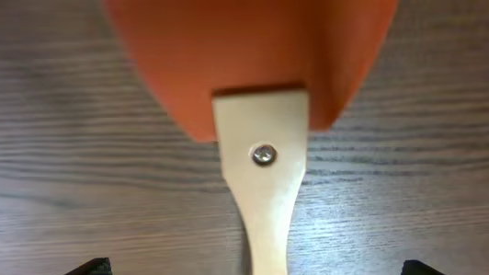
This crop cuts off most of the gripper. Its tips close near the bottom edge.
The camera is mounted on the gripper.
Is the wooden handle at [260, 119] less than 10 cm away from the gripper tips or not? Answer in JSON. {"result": true}
